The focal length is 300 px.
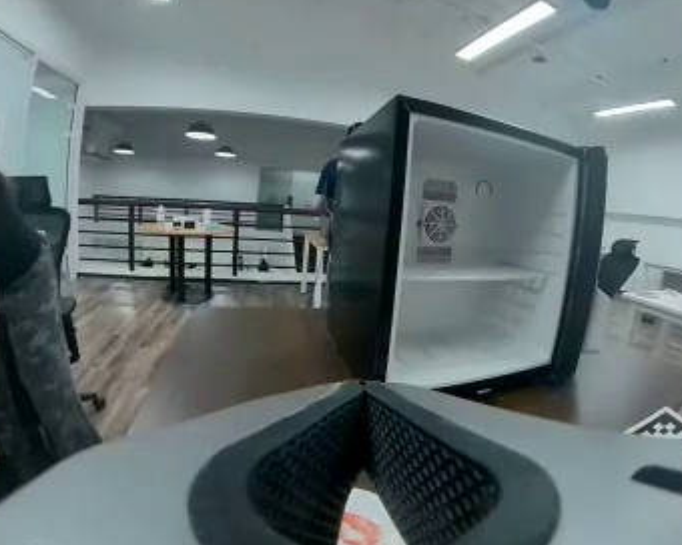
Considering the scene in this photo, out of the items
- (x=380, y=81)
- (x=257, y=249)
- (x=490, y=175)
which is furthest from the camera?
(x=257, y=249)

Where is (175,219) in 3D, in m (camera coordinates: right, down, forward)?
(-1.665, -0.503, 2.822)

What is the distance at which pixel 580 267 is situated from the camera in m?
0.499

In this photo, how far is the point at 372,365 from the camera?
0.453 metres

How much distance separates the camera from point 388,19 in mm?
3031

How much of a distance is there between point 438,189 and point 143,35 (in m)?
4.279

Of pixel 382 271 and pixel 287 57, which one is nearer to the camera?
pixel 382 271

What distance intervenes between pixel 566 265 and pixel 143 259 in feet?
14.547

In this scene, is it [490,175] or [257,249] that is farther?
[257,249]

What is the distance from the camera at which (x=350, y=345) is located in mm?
576

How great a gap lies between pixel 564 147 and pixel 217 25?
411.9 cm

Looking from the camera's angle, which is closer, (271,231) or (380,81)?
(380,81)

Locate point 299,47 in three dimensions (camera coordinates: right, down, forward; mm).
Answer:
(-544, -2766, 3129)

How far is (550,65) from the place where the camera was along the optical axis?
121.48 inches

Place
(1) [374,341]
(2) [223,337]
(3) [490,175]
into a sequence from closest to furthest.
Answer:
1. (1) [374,341]
2. (3) [490,175]
3. (2) [223,337]

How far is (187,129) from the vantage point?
4.213m

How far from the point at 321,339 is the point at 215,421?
69.9 centimetres

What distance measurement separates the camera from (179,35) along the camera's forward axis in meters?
2.786

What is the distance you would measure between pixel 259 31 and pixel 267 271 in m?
3.129

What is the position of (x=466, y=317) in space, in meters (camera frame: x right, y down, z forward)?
(0.306, 0.116, 0.714)

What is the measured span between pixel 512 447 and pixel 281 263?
4.372 metres

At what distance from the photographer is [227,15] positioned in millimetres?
2810

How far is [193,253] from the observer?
3.848 meters
